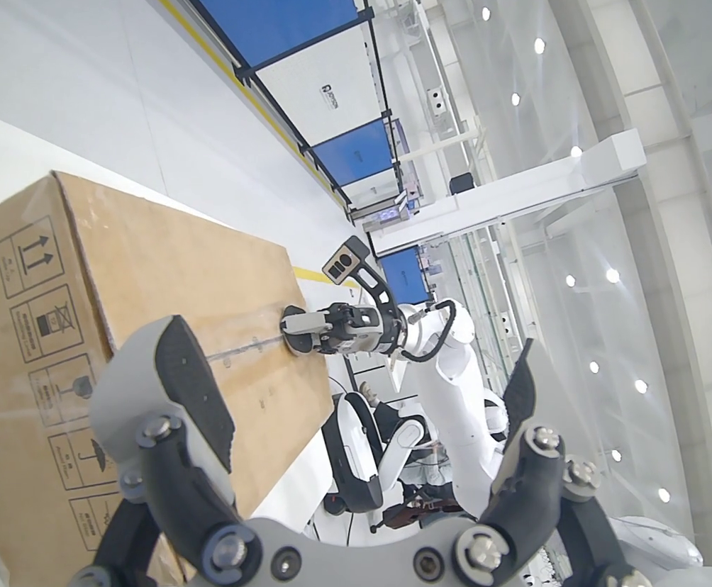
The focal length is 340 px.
Which of pixel 130,410 and pixel 270,432 is the camera farther from? Return JSON.
=> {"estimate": "pixel 270,432"}
How far is pixel 142,62 from me, looking through this camera? Report lengths in meters. Roughly is fine. Return JSON.
=> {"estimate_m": 1.6}
How much distance separates the camera from pixel 200,174? Report lengths in meters. Roughly is fine. Return JSON.
=> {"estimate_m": 1.9}
Would you say pixel 335,93 is behind pixel 422,144, depth-wise, from the camera's view? Return JSON.
=> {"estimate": false}
How far is pixel 708,541 from me, looking through this camera? Report lengths in meters. Roughly is fine. Return JSON.
=> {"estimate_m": 4.0}
In three-dimensional space, how far apart are pixel 422,144 and pixel 200,174? Report lengths in meters. Roughly is fine. Return JSON.
=> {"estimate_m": 5.1}
Pixel 142,62 from pixel 335,93, distance? Report lengths in meters. Roughly is fine. Return JSON.
=> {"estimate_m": 2.1}
What's the straight distance from pixel 708,541 over to pixel 130,410? Report lengths in meters. Roughly is fine. Return JSON.
=> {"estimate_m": 7.4}
